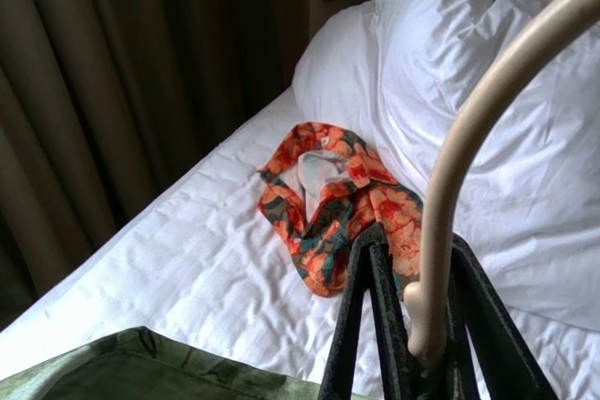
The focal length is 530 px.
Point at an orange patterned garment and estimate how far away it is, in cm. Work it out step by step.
Pixel: (336, 203)
Opposite edges: (285, 246), (395, 177)
Span in the image = √((395 - 285)² + (246 - 177)²) = 130 px
Real span ≈ 22.9 cm
Distance from the camera = focal length × real span / span in the image = 530 × 22.9 / 130 = 93.4 cm
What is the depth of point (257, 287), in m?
0.880
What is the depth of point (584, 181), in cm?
75.6
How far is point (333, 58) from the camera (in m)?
1.086
